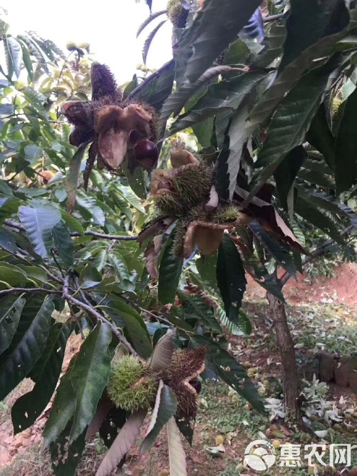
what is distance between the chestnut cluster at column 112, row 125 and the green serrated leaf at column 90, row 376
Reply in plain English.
It's about 10.1 in.
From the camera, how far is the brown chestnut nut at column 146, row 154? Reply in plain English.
20.4 in or so.
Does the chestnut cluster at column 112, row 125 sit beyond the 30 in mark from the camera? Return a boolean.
false
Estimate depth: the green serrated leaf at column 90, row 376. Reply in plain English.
The depth is 19.4 in.
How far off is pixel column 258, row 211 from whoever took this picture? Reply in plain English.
Pixel column 258, row 211 sits about 18.7 in away.
